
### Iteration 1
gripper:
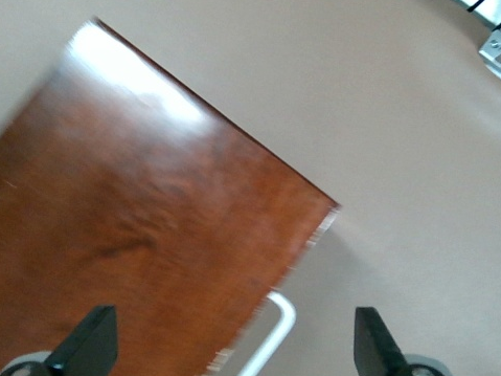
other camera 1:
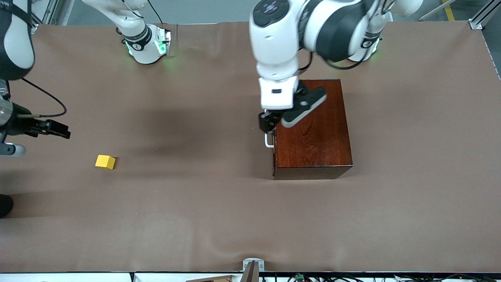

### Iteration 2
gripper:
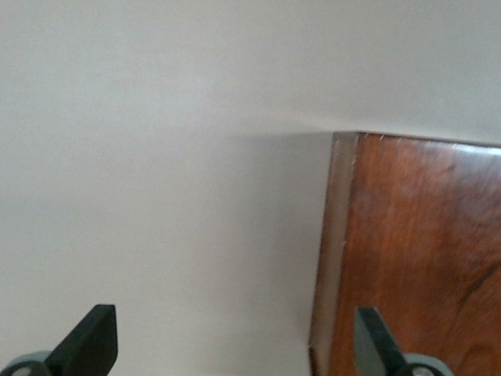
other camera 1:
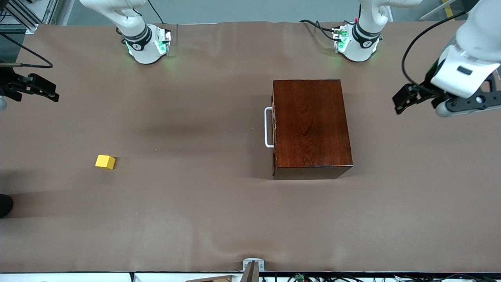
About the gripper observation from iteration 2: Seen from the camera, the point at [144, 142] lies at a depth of 24.8 inches.
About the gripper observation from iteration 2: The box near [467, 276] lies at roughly 15.8 inches from the camera.
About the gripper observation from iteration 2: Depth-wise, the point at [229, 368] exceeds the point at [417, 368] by 21.3 inches.
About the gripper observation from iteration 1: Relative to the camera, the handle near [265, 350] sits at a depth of 20.3 inches.
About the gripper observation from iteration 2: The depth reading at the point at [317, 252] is 24.7 inches.
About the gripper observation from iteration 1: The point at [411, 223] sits 20.5 inches from the camera.
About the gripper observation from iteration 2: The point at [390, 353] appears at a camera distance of 4.6 inches.
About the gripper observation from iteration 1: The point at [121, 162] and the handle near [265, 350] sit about 12.6 inches from each other.
